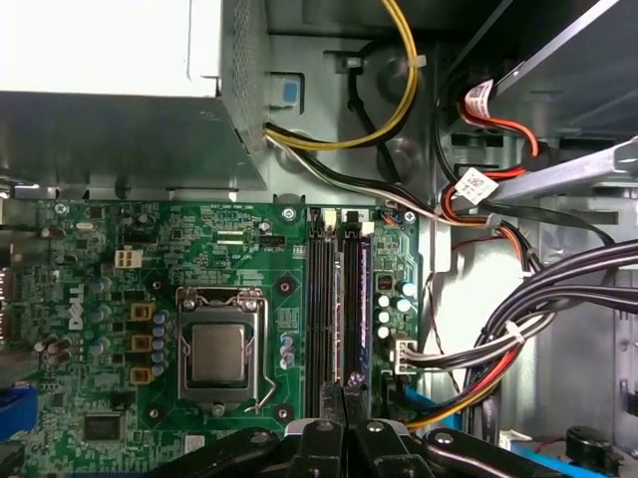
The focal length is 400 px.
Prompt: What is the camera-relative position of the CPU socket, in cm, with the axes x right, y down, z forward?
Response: (-5.5, 4.3, 22.8)

